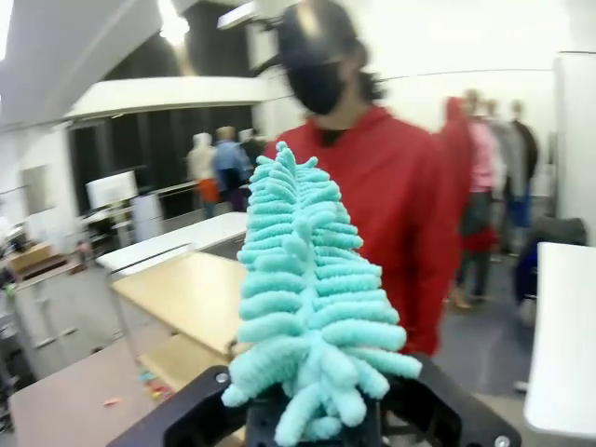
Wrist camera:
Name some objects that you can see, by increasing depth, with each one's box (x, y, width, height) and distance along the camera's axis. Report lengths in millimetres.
black face mask: [286, 62, 58, 53]; 593 mm
clothed mannequin: [278, 0, 179, 355]; 635 mm
red hoodie: [278, 107, 179, 248]; 635 mm
cardboard box: [9, 243, 43, 30]; 1862 mm
red hoodie: [439, 98, 35, 120]; 2071 mm
clothed mannequin: [464, 88, 41, 108]; 2096 mm
clothed mannequin: [452, 89, 46, 220]; 2193 mm
clothed mannequin: [486, 100, 40, 155]; 2599 mm
clothed mannequin: [512, 100, 27, 128]; 2634 mm
clothed mannequin: [214, 127, 37, 85]; 3851 mm
white monitor: [87, 171, 52, 38]; 4397 mm

